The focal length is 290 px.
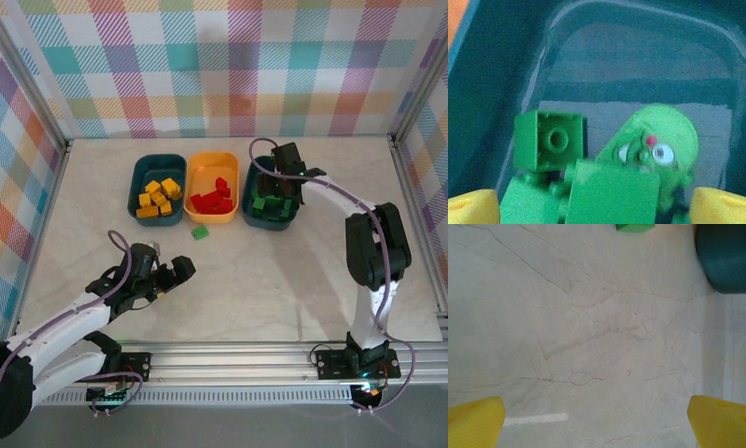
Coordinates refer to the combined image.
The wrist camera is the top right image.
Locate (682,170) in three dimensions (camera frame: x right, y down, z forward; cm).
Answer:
(4.1, 2.8, 14.2)

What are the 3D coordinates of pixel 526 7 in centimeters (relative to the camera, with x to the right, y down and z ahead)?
(-4.2, -6.3, 16.9)

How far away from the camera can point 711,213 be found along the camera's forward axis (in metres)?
0.081

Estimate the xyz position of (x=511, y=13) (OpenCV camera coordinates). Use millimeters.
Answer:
(-48, -56, 161)

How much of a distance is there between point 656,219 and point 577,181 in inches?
2.38

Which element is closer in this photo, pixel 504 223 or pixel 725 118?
pixel 504 223

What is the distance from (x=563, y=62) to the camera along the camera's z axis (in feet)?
0.622

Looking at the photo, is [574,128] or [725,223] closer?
[725,223]

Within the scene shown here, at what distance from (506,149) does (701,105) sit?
0.405 feet

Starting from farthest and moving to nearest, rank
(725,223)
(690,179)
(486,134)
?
1. (486,134)
2. (690,179)
3. (725,223)

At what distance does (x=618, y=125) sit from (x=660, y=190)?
0.052m

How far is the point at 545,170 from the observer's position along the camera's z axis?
157 millimetres

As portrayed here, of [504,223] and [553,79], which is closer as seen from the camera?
[504,223]

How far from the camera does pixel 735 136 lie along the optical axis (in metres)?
0.172

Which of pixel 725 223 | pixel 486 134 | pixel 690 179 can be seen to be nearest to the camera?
pixel 725 223

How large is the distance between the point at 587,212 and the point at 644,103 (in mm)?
77

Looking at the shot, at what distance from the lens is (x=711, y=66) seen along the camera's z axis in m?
0.179

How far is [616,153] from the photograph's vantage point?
0.479 feet

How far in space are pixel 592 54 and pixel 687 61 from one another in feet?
0.198

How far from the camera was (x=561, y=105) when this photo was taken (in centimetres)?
18.7

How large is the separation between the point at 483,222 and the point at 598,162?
0.224ft

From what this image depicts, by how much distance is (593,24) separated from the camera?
19.0 centimetres

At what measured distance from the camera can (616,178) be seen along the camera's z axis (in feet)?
0.449
